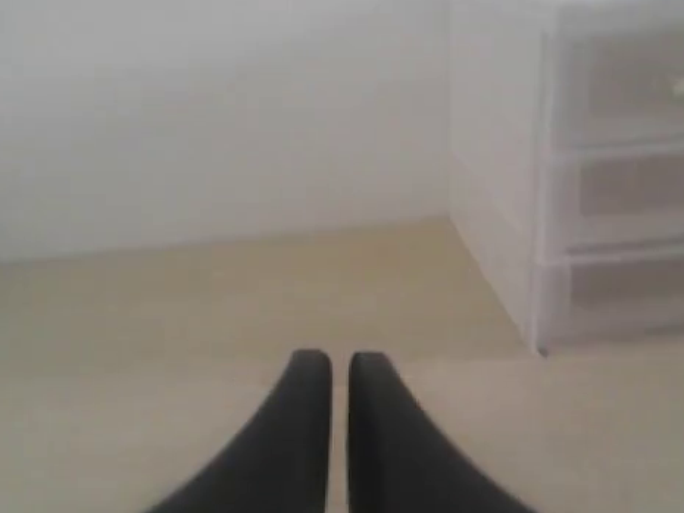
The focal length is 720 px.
Tell me the distance from the camera to the spot at pixel (506, 397). 45.0 cm.
Pick the nearer of the spot at pixel (169, 281) and the spot at pixel (659, 504). The spot at pixel (659, 504).
How far does the camera sit from the spot at pixel (152, 115)? 63.3 cm.
Depth-wise, the spot at pixel (121, 110) or the spot at pixel (570, 244): which comes first? The spot at pixel (570, 244).
I'd like to know the distance between the spot at pixel (659, 504) and the spot at pixel (240, 378). 26.1 cm.
Estimate the distance between the camera and the spot at pixel (240, 378). 48.9 cm.
